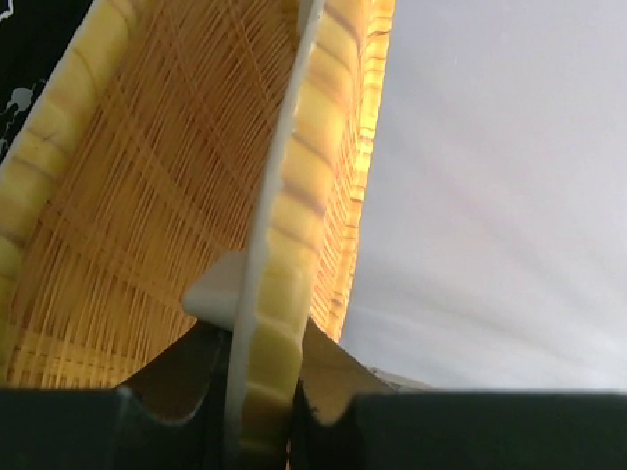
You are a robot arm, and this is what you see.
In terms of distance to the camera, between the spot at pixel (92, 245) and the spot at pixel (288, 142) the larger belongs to the spot at pixel (92, 245).
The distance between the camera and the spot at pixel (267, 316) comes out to seventy-seven millimetres.
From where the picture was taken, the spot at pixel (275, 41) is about two hundred twenty-five millimetres away.
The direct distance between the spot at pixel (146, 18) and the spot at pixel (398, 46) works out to three hundred twenty-nine millimetres.
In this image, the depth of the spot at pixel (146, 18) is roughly one hundred thirty-four millimetres.
